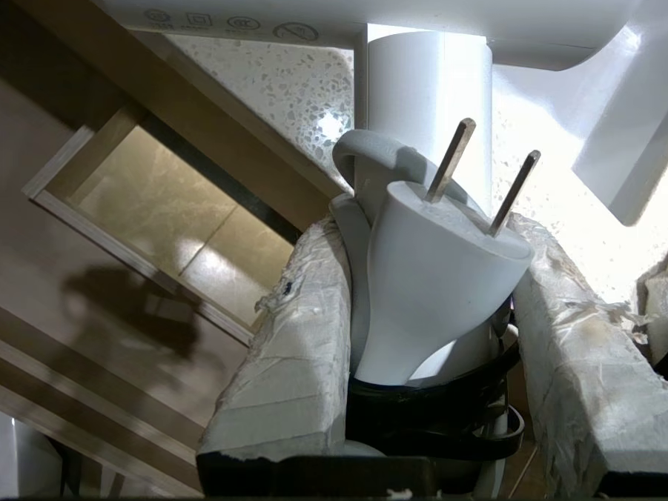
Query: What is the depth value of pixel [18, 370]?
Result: 62.3 cm
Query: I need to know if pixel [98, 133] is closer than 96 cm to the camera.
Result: yes
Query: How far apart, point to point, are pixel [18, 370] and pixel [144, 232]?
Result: 39.4 cm
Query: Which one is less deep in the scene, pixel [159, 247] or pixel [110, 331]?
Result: pixel [110, 331]
